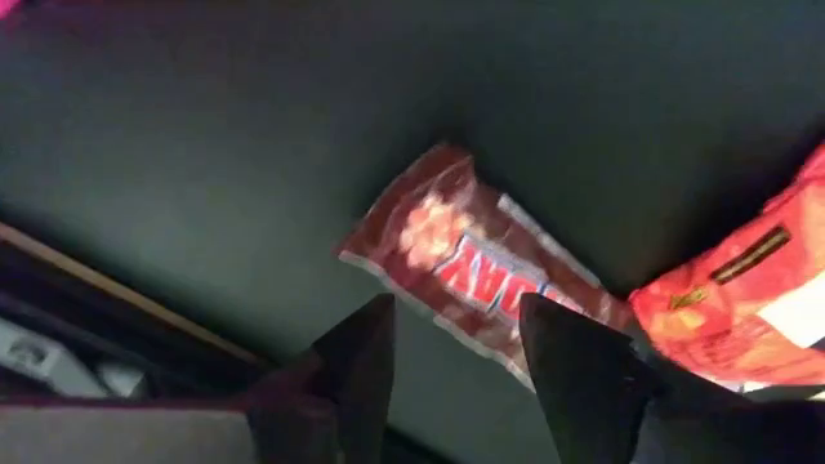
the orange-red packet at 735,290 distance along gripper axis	0.7 cm.
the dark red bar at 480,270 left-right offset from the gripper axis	0.8 cm to the right.
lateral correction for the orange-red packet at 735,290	Right.
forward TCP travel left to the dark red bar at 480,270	1.0 cm.
